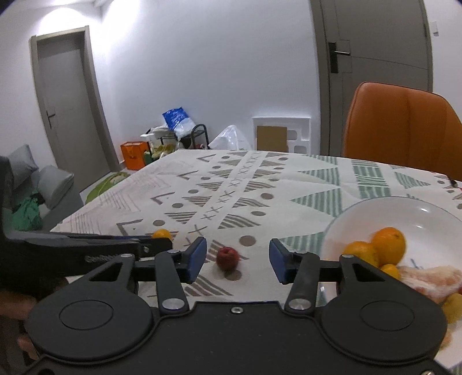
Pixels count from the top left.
Does the dark red fruit at [227, 257] come in wider than 1.9 inches? No
Someone wants to drag the dark red fruit at [227, 257] to the small orange at [389, 241]. Do they drag it right or left in the picture? Right
Going by the photo, to move the white plate at [417, 221] to where the dark red fruit at [227, 257] is, would you go right or left? Left
